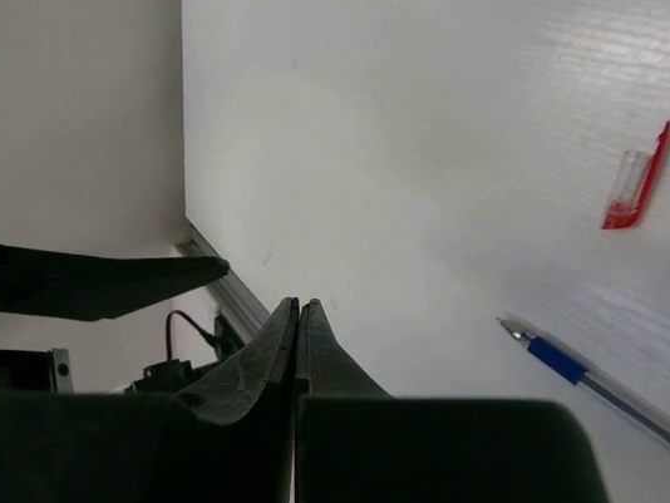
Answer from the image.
What's the distance from my viewpoint to the point at [501, 188]?
=> ~0.272 meters.
So how far is the point at [501, 188] from the point at [286, 152]?
=> ~0.238 meters.
How far away does the point at [305, 116] sit from the point where this was shot?
=> ~0.421 meters.
Is the point at [615, 14] nearer the camera than the point at [286, 152], or is it the reverse?
=> The point at [615, 14].
Does the point at [52, 314] or the point at [240, 299] sit farther from the camera?
=> The point at [240, 299].
Give me the range from the camera to the point at [208, 138].
=> ~0.615 meters.
how far is the point at [240, 299] from the point at [615, 14] in real life
=> ~0.505 meters.
